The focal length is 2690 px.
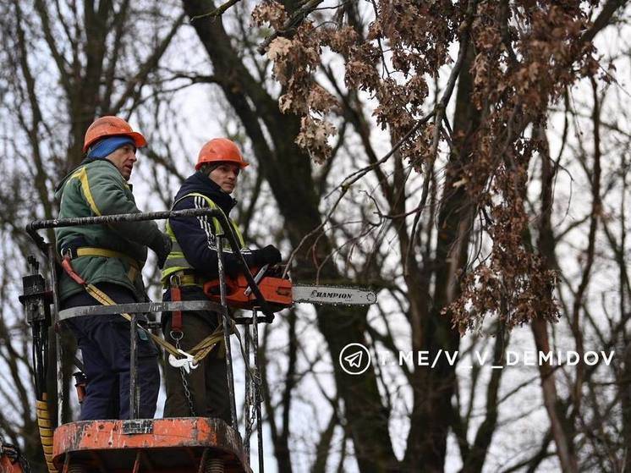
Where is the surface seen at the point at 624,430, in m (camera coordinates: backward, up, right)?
(-32.50, -2.34, 3.74)

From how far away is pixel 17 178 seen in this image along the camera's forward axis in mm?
40437

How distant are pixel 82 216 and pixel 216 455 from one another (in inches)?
64.9

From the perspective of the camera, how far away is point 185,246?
600 inches

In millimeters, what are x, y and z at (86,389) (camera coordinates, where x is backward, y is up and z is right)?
(-14687, -836, -1250)

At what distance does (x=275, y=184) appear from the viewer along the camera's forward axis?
34469 mm

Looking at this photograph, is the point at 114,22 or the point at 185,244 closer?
the point at 185,244

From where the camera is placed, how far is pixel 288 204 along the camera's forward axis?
34.2 m

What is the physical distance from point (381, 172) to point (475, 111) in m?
6.34

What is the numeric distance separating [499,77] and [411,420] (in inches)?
686

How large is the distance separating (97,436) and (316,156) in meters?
3.34

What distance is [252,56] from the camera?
40437mm

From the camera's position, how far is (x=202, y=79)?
118 feet

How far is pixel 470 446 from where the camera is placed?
34.0m

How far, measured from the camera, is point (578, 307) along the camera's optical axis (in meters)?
33.2

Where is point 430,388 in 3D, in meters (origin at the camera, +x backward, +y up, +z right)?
(-32.47, -1.84, 1.38)

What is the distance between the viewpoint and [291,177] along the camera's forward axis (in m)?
34.4

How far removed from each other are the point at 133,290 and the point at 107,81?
78.2 feet

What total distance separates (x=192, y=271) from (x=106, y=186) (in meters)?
1.02

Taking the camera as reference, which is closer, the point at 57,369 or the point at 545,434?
the point at 57,369

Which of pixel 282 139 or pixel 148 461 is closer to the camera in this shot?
pixel 148 461

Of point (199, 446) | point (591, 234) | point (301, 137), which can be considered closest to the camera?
point (199, 446)

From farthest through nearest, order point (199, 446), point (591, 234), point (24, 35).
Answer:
point (24, 35)
point (591, 234)
point (199, 446)
